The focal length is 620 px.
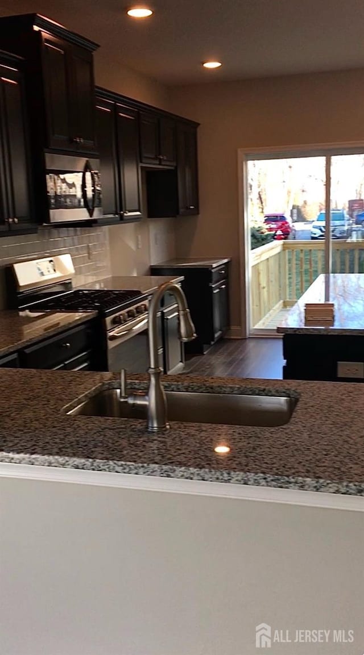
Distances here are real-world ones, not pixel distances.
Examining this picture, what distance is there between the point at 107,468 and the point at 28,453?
19 cm

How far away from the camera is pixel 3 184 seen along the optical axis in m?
3.24

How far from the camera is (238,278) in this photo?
673 cm

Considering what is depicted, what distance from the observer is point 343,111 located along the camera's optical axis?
6113 millimetres

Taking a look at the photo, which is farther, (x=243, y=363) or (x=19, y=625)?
(x=243, y=363)

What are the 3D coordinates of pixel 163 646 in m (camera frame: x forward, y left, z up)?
(1.41, 0.04, -0.72)

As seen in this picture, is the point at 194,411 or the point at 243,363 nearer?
the point at 194,411

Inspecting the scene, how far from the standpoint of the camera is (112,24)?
4.14 m

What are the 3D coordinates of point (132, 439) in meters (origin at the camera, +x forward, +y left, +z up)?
(1.44, 0.11, -0.26)

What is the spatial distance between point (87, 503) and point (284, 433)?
1.57 ft

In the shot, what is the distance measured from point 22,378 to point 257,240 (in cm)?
512

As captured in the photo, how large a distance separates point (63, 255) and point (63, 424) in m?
2.95

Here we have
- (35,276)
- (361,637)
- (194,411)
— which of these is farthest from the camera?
(35,276)

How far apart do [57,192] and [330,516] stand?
2.84 m

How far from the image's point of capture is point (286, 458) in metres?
1.29

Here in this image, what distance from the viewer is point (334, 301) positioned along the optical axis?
11.2ft

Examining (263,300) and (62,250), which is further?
(263,300)

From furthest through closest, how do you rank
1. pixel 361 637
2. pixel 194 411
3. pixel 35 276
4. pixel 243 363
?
pixel 243 363
pixel 35 276
pixel 194 411
pixel 361 637

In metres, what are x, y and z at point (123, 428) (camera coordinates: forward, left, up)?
(1.52, 0.14, -0.25)

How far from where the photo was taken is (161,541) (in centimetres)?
137

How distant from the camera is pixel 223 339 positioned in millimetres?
6801

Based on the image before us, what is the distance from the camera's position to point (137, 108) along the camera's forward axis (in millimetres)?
5035

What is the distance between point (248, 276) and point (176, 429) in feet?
17.6
